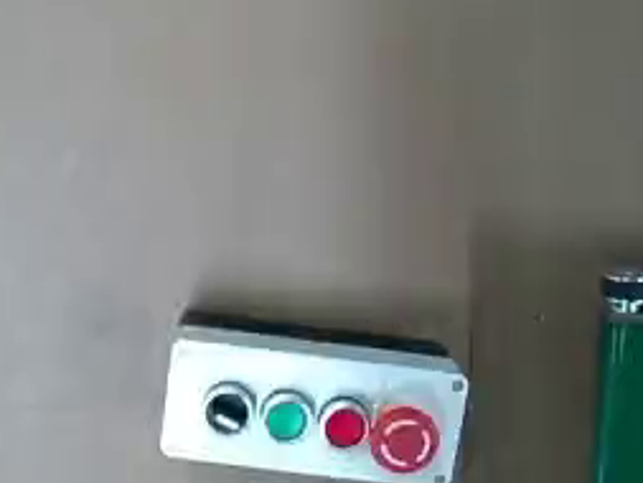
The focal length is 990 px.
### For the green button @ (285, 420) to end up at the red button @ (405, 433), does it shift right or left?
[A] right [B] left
[A] right

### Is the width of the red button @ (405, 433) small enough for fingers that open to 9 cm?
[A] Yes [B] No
[A] Yes

